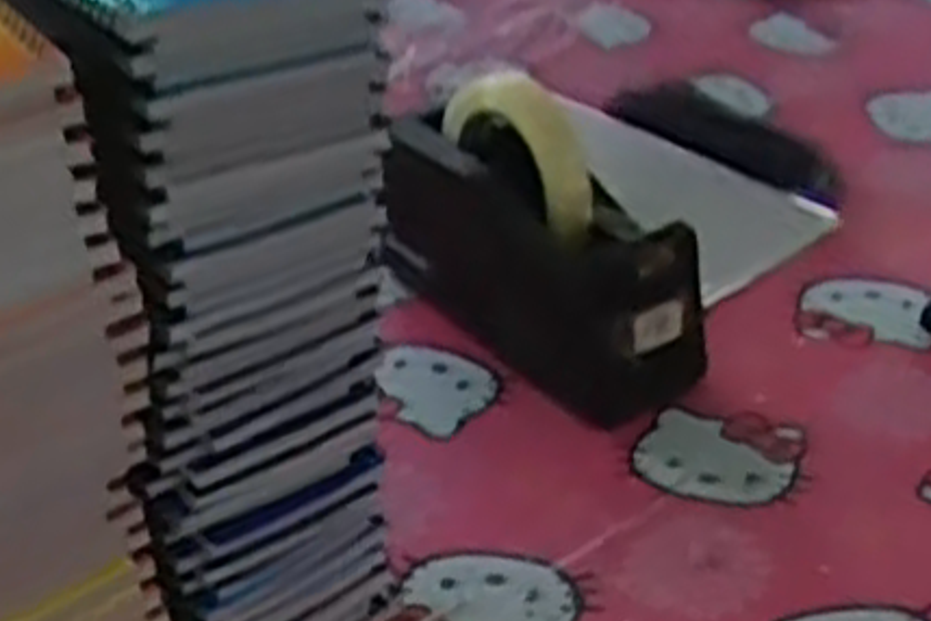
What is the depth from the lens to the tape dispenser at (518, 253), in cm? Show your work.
Opposite edges: (393, 121), (691, 388)
Real span across the view ≈ 21.1 cm
Apparent span = √((691 − 393)² + (388 − 121)²) = 400 px
Focal length ≈ 1450 px
Distance = focal length × real span ÷ apparent span = 1450 × 21.1 ÷ 400 = 76.5 cm
